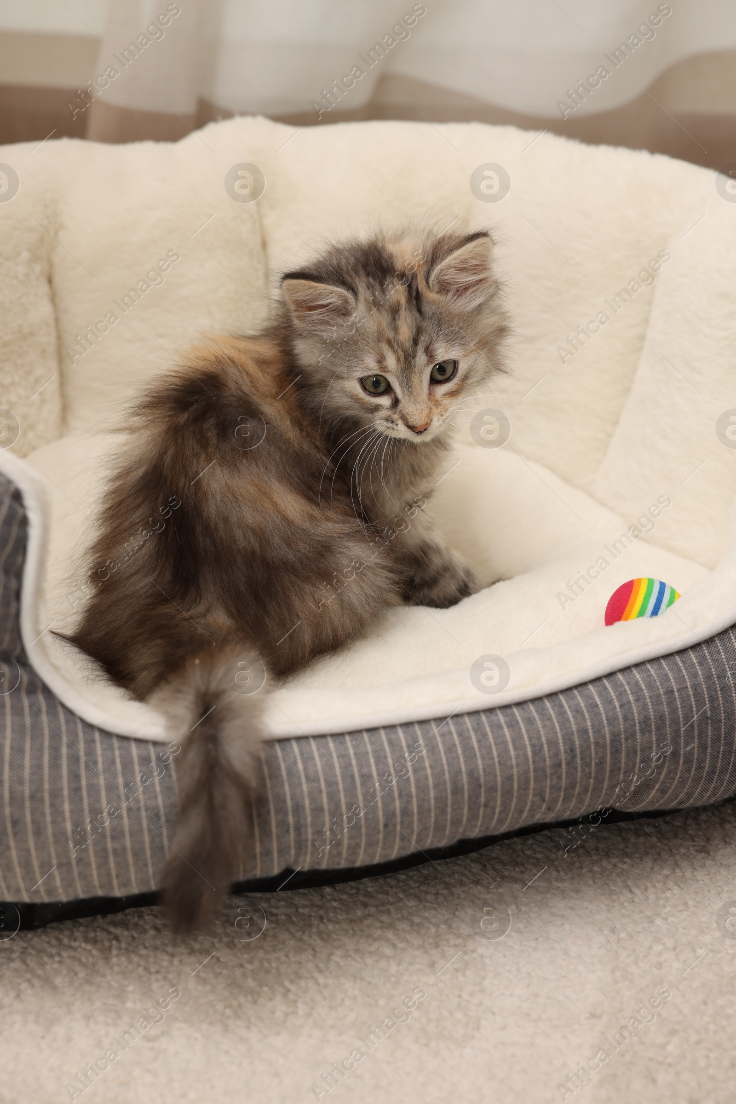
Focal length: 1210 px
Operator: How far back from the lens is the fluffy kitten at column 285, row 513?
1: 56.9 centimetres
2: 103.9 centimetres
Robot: 1
